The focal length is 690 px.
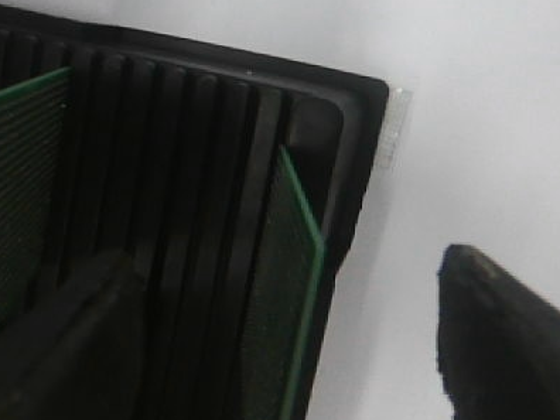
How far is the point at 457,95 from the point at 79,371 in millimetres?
147

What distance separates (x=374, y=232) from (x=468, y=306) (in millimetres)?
107

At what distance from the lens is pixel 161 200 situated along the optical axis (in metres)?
0.197

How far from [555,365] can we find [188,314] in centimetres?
13.3

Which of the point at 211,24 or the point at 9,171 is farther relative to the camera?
the point at 211,24

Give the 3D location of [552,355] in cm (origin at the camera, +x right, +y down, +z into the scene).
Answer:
(3.2, 1.7, 8.6)

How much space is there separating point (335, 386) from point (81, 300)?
0.448 feet

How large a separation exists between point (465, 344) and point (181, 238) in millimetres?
104

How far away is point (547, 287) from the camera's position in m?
0.206

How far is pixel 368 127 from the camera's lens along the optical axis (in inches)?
8.16

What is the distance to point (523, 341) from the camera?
3.61 inches

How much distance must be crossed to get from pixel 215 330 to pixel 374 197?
0.203ft

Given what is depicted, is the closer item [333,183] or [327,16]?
[333,183]

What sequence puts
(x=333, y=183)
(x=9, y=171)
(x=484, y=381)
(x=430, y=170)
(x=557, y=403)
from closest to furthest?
1. (x=557, y=403)
2. (x=484, y=381)
3. (x=9, y=171)
4. (x=333, y=183)
5. (x=430, y=170)

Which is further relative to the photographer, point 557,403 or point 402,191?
point 402,191

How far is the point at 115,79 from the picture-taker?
0.194 meters

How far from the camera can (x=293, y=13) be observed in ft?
0.701

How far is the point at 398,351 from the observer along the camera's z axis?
21.8 cm

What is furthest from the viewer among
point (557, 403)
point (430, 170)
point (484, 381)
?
point (430, 170)

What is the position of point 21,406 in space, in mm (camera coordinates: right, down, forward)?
(-28, 21, 77)

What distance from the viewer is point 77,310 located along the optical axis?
0.326ft

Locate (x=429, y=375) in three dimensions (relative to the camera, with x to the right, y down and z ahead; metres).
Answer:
(0.045, 0.049, 0.217)

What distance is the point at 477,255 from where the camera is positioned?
0.381ft
